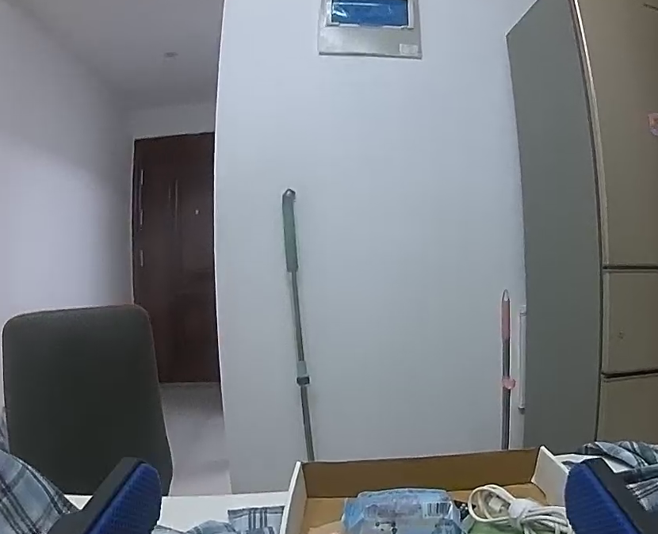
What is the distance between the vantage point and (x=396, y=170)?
148.8 centimetres

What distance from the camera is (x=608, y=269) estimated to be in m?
0.994

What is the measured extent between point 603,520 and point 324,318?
139.4 centimetres

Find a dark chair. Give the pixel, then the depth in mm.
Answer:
(84, 388), 946 mm

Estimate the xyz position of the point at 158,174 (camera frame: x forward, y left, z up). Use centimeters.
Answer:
(413.3, 152.7, 84.6)

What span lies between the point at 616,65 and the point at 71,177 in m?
3.124

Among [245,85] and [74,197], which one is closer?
[245,85]

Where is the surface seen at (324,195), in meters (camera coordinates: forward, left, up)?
(1.479, 0.014, 0.219)

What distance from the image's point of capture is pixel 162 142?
4.138 metres

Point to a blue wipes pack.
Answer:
(403,519)

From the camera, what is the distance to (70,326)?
3.029 feet

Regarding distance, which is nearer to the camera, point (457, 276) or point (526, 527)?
point (526, 527)

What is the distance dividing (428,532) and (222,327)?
124.3cm

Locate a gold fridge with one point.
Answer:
[651,213]

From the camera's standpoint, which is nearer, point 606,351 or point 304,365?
point 606,351

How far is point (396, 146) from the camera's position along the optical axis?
1.491 meters

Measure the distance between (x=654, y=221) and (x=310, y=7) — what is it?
1.246 meters

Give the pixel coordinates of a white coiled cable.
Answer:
(524,519)

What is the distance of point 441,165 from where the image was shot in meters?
1.493

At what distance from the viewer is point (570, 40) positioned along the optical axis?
3.446 ft

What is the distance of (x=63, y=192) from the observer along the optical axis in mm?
2845
